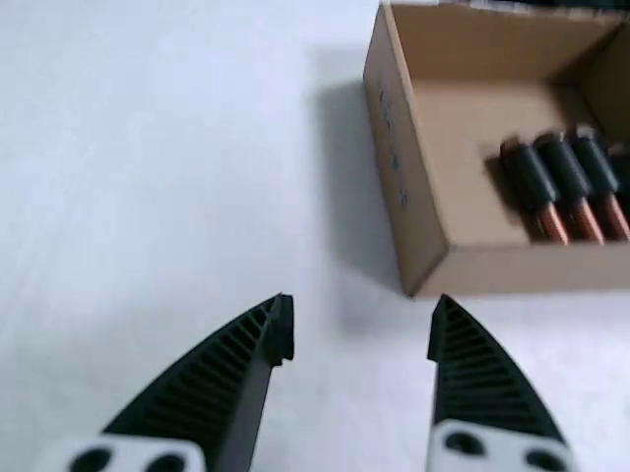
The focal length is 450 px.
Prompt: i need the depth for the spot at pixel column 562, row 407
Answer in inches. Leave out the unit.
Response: 7.2

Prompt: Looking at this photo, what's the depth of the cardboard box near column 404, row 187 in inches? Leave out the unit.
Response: 7.7

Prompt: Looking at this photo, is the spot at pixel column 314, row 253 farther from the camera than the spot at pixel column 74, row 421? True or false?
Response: true

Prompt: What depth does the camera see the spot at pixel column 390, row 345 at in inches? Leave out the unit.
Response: 7.3

